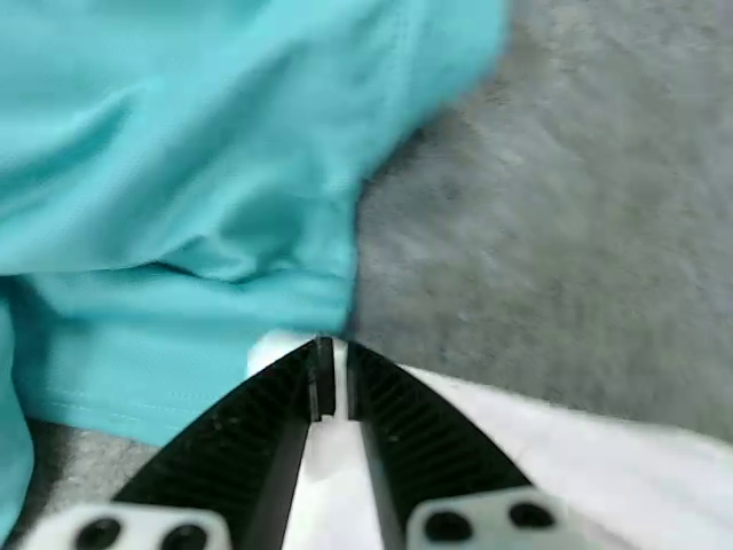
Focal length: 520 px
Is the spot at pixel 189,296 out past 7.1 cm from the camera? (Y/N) Y.
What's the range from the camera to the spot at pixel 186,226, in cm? 16.8 cm.
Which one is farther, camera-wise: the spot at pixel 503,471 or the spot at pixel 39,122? The spot at pixel 39,122.
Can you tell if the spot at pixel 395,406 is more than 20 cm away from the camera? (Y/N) N.
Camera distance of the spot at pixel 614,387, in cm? 20.1 cm.
